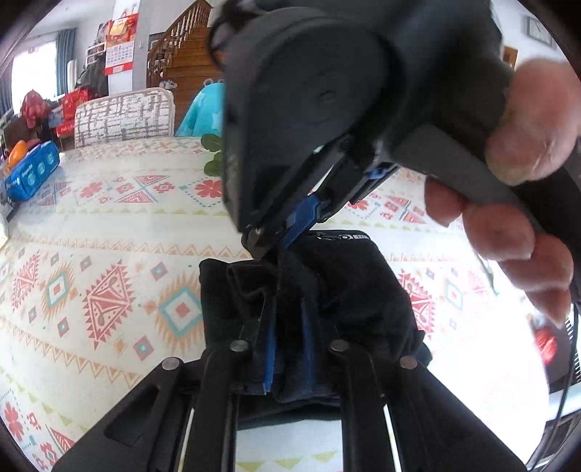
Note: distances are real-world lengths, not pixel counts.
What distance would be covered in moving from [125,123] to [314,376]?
29.60 inches

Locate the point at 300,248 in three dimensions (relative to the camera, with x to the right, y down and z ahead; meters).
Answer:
(0.010, 0.004, 0.187)

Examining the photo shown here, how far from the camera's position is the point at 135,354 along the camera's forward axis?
0.15m

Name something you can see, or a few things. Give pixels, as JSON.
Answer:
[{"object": "black folded cloth pants", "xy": [348, 290]}]

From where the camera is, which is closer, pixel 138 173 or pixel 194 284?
pixel 194 284

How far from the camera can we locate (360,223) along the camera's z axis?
0.34 m

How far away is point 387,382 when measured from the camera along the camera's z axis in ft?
0.21

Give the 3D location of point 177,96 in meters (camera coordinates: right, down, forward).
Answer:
(-1.509, -1.994, 2.252)

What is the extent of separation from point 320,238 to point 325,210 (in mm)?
71

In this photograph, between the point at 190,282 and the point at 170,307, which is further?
the point at 190,282

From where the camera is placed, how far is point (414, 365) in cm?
6.1

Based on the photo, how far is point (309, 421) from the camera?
144 mm

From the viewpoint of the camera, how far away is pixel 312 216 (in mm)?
131

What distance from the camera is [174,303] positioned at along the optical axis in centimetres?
19.6

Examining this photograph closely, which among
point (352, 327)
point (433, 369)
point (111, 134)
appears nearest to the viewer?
point (352, 327)

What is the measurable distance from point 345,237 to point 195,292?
0.16m

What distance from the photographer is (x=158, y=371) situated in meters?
0.06

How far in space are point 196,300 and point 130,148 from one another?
44.4cm
